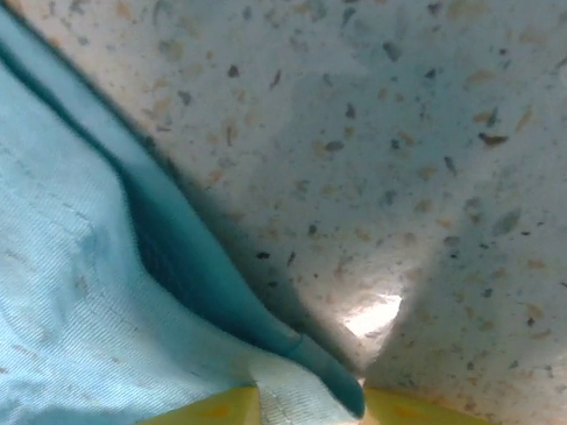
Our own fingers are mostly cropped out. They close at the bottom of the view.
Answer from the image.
[request] The cloth at pixel (62, 344) - right of the hand or not?
[reply] No.
[request] what's the forward distance to the cloth at pixel (62, 344) from the fingertips along the tool axis
Answer in mm. Number only.
[reply] 9
